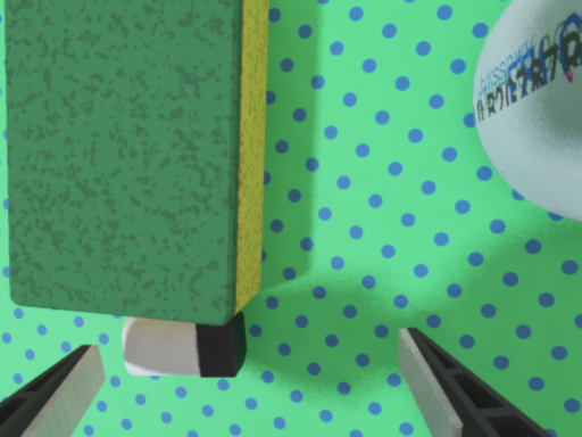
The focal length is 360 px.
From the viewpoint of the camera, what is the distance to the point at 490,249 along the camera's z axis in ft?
0.36

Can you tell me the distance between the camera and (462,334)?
0.11 meters

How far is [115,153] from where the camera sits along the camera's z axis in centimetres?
9.3

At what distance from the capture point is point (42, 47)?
95mm

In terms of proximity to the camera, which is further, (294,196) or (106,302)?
(294,196)

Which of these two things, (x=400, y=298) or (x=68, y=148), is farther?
(x=400, y=298)

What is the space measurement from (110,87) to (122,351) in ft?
0.31

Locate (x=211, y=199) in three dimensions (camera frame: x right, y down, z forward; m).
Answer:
(-0.019, -0.005, 0.090)

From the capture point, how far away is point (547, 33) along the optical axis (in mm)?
64

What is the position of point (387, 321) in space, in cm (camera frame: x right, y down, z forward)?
(3.1, 3.3, 11.7)

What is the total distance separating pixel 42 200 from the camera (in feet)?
0.32

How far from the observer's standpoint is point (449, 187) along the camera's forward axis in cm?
11.1

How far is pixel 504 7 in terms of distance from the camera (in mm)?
106

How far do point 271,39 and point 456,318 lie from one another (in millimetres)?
106

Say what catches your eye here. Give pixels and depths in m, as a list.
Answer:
- plug (184, 347): 0.111 m
- sponge (135, 155): 0.092 m

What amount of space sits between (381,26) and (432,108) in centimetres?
3.0

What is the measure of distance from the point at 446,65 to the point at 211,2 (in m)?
0.07
